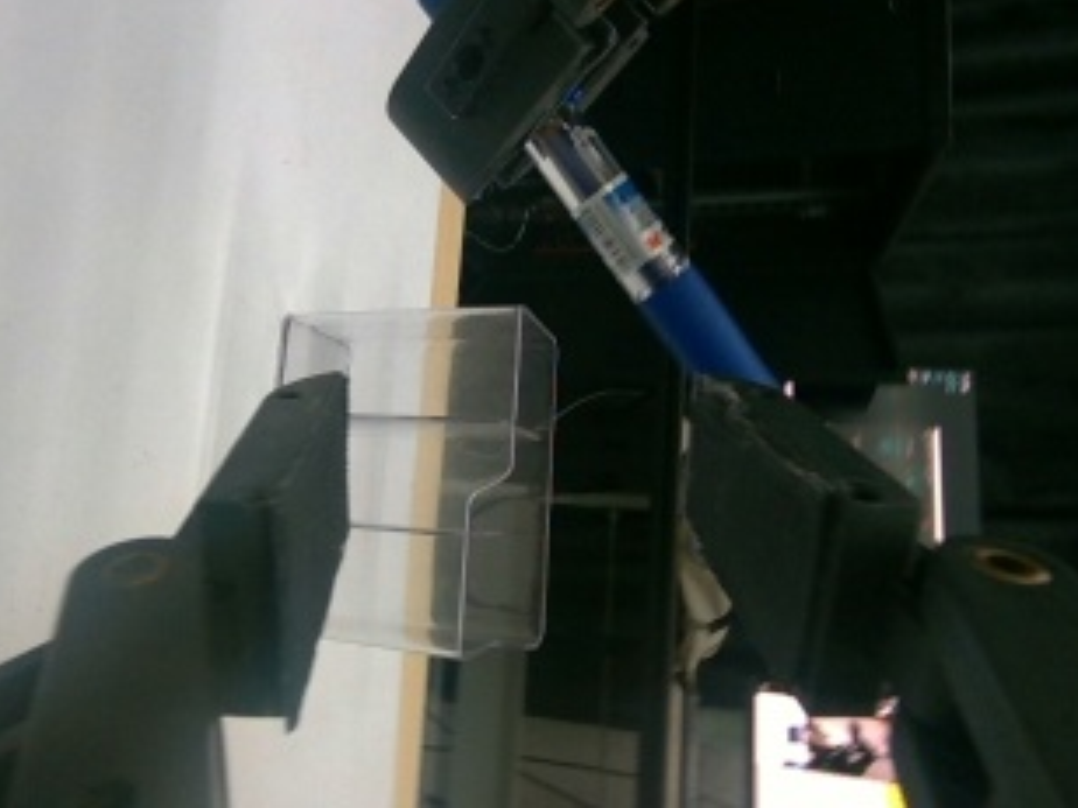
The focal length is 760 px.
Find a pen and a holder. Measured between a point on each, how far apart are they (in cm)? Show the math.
Pen: at (638, 253), depth ≈ 13.6 cm
Holder: at (435, 477), depth ≈ 28.0 cm
Gap in the image plane ≈ 6.9 cm
Depth gap = 28.0 - 13.6 = 14.4 cm
Total distance = √(gap in the image plane² + depth gap²) = √(6.9² + 14.4²) = 16.0 cm
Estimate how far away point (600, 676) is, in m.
1.76
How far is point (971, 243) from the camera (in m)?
2.22
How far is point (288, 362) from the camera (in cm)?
31.4
